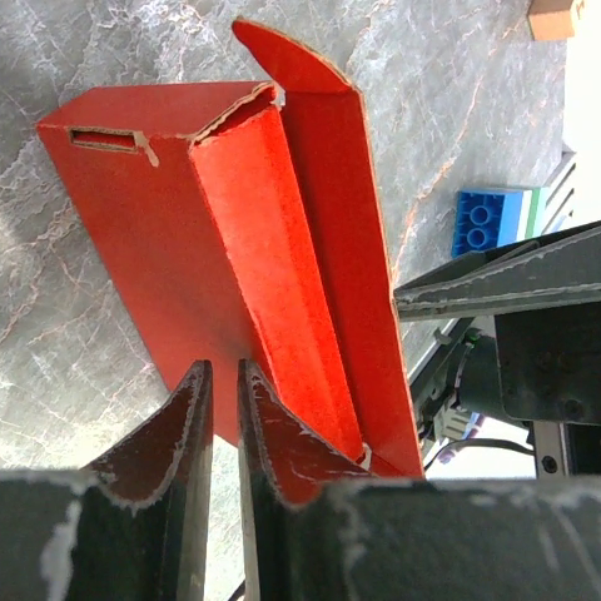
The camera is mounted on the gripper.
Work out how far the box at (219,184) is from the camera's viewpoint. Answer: 11.3cm
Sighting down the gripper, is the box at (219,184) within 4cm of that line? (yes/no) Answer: no
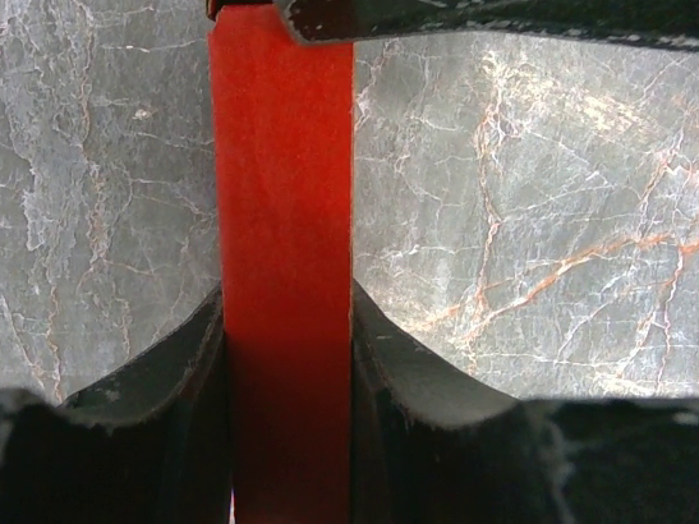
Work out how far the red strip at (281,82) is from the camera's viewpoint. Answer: 9.2cm
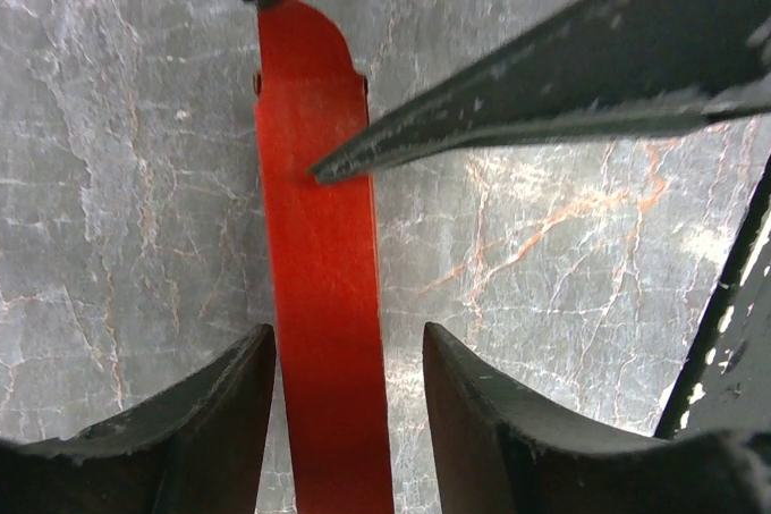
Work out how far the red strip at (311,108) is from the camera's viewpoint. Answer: 10.5cm
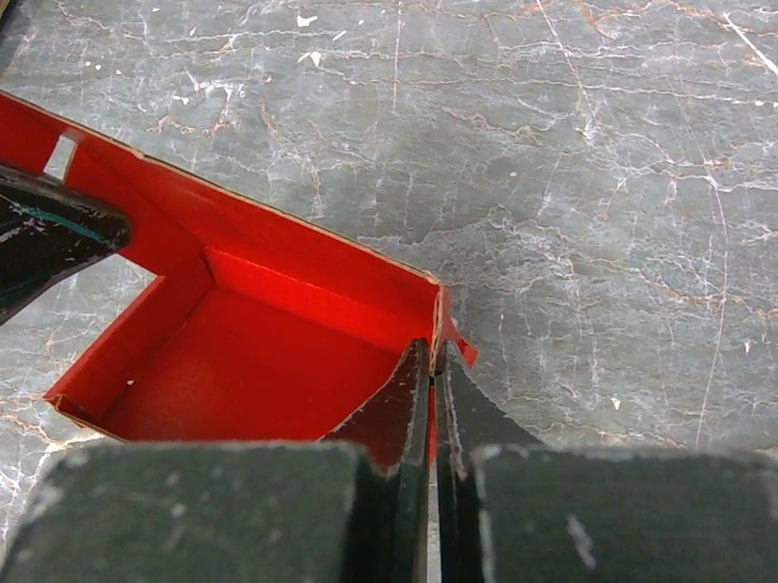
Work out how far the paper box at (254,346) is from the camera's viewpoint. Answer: 22.2cm
